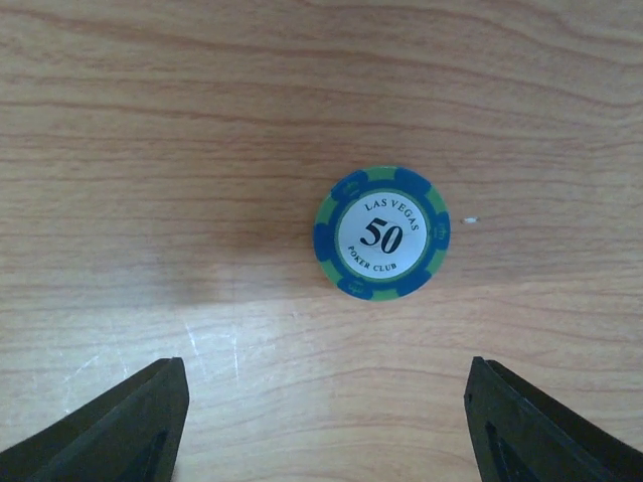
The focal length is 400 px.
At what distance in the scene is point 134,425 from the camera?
70 millimetres

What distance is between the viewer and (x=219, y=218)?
0.111m

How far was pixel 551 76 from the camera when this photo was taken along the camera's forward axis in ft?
0.355

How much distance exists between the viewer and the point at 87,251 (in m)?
0.111

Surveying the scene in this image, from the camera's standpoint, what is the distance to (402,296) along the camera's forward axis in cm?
11.8

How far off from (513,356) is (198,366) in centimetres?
10.3

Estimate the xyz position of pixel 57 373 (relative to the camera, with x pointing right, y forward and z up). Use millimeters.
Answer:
(-81, 120, -41)

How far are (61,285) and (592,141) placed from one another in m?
0.160

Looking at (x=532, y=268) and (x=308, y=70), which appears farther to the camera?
(x=532, y=268)

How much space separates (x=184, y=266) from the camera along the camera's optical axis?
11.4 cm

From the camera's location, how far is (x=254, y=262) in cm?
11.6

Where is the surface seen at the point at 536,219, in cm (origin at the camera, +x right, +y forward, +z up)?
(6.6, 11.9, 0.6)

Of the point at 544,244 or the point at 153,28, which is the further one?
the point at 544,244

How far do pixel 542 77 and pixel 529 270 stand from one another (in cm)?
5.7

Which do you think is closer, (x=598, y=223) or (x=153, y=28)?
(x=153, y=28)

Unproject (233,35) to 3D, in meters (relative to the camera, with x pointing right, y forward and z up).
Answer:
(-0.022, 0.099, 0.052)

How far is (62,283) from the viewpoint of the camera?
0.113 meters

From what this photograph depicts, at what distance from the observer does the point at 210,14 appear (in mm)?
98

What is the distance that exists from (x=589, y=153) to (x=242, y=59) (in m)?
0.103

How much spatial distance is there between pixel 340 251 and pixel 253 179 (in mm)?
32

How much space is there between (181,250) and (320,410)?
0.069 metres
